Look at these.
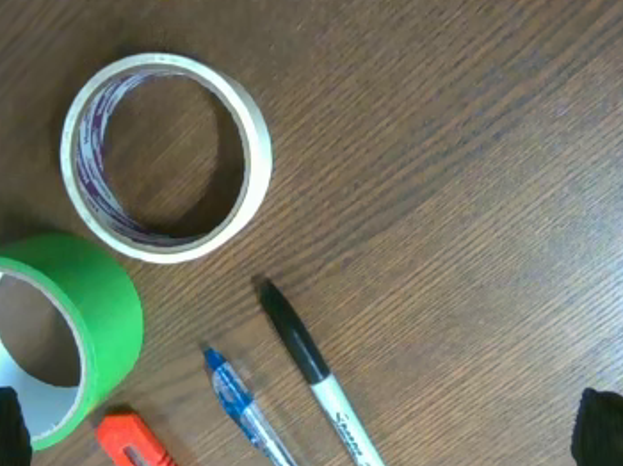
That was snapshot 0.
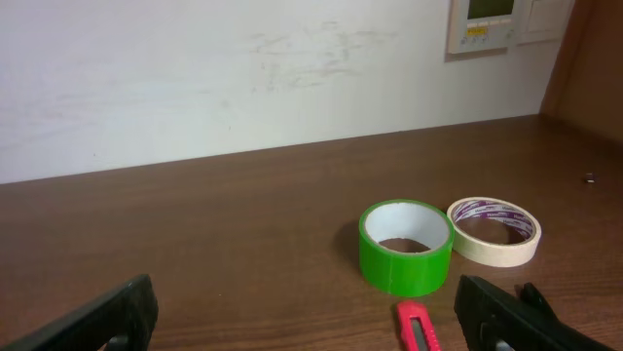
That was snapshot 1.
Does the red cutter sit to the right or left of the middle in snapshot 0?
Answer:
left
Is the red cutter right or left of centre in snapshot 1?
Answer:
right
